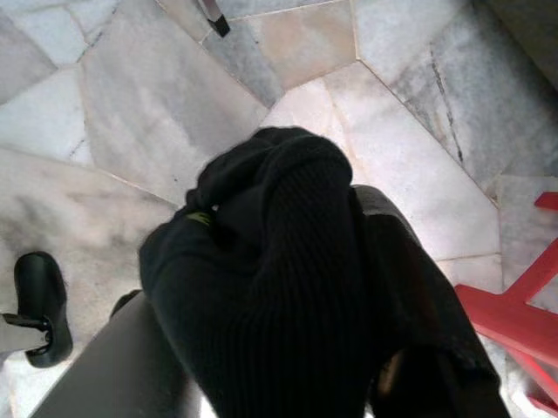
Which is at less depth: point (440, 122) or point (363, 247)?
point (363, 247)
Tell me the distance from the camera to point (188, 215).
3.6 in
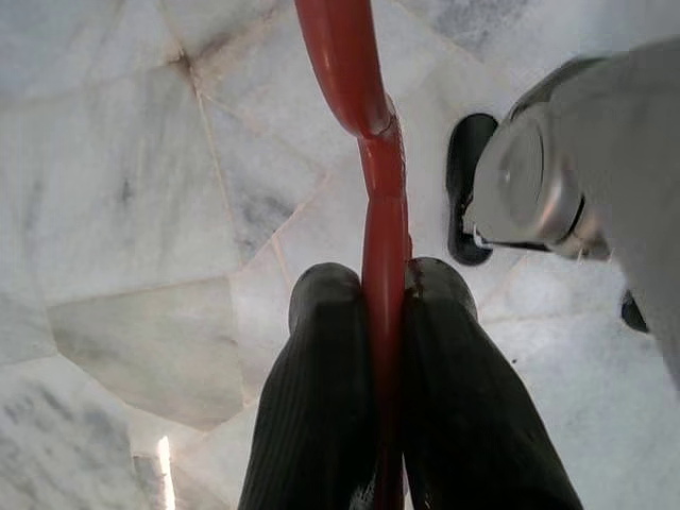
Tell me the distance from the camera to point (155, 291).
26.7 in
